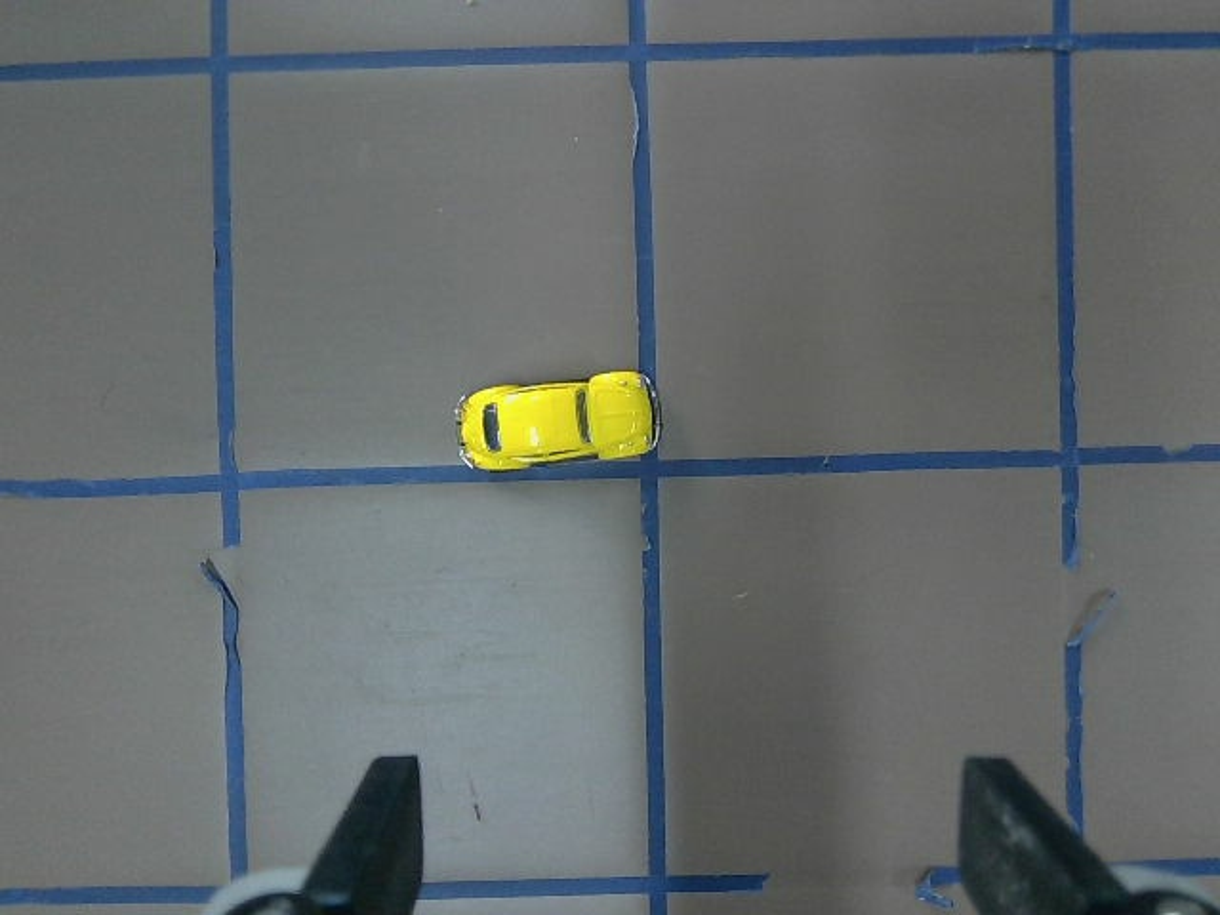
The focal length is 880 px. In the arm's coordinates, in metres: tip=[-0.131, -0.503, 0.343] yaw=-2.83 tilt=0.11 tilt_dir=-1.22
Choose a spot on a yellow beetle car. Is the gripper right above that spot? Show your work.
Yellow beetle car: at (559, 424)
Where the gripper would land: (640, 562)
Offset right in the image ≈ -0.043 m
Offset up in the image ≈ 0.078 m
Image right, in the arm's axes = (cos(yaw), sin(yaw)) = (cos(-2.83), sin(-2.83)) = (-0.952, -0.307)
Image up, in the arm's axes = (-sin(yaw), cos(yaw)) = (0.307, -0.952)
Move = offset right × image right + offset up × image up = -0.043 × (-0.952, -0.307) + 0.078 × (0.307, -0.952) = (0.065, -0.061) m
Goal = tip + move = (-0.131, -0.503) + (0.065, -0.061) = (-0.066, -0.564) m
Distance to move = √(0.065² + (-0.061)²) = 0.089 m
Lined up (within 0.02 m)? 0.089 ≥ 0.02, so no
